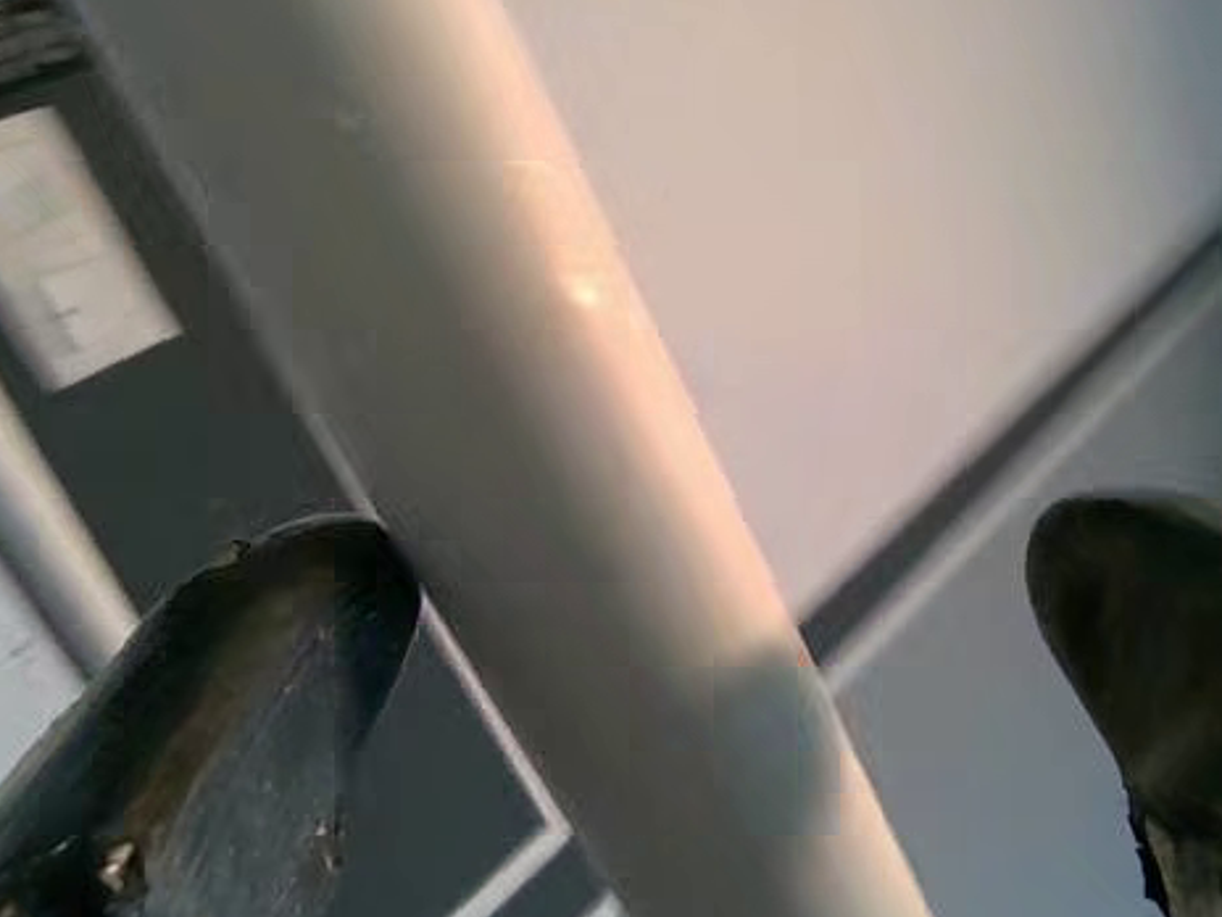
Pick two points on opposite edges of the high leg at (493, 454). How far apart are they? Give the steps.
True span ≈ 2.7 cm
Edge pixels: (382, 519), (667, 354)
Span in pixels = √((667 - 382)² + (519 - 354)²) = 329 px
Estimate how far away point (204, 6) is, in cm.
7.0
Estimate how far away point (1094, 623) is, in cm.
8.4
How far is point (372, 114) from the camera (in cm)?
7.1
